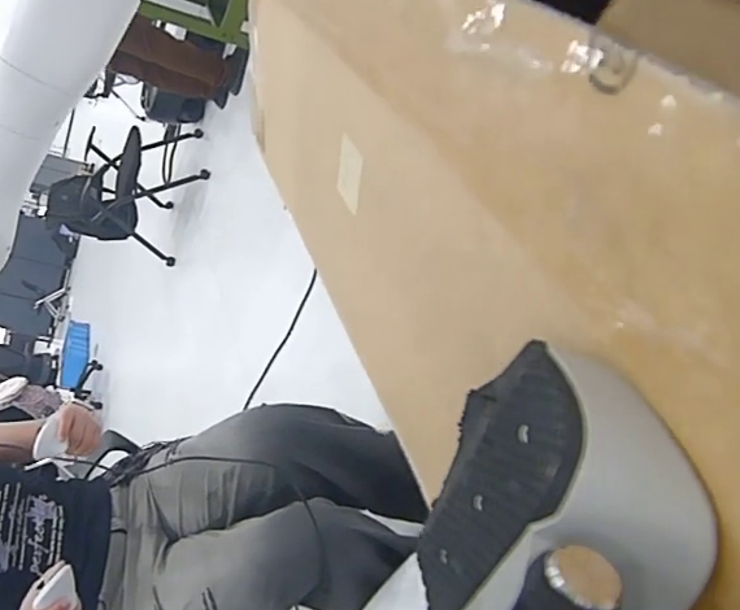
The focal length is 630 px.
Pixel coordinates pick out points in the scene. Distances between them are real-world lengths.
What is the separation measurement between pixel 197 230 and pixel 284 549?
7.929ft

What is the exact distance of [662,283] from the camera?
103 millimetres

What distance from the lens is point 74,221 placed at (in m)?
3.072

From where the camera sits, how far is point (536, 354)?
10.4cm

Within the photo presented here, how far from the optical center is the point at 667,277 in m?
0.102

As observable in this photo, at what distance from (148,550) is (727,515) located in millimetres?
989

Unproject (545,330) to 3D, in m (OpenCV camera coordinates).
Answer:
(0.030, 0.005, 0.121)

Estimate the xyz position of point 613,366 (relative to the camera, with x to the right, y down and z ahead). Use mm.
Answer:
(35, 10, 106)

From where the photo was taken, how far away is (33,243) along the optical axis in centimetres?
426.3

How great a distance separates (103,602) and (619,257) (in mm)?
1031

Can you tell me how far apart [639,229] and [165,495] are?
0.982 m

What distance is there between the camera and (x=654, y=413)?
0.099 metres

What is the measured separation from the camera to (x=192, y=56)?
104.85 inches

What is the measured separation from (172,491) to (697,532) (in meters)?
0.976

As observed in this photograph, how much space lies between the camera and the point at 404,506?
3.115 ft

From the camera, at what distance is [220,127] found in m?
3.101

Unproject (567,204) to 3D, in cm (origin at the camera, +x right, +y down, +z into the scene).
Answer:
(3.2, -1.6, 11.7)

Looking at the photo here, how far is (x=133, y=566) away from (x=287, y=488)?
0.971ft
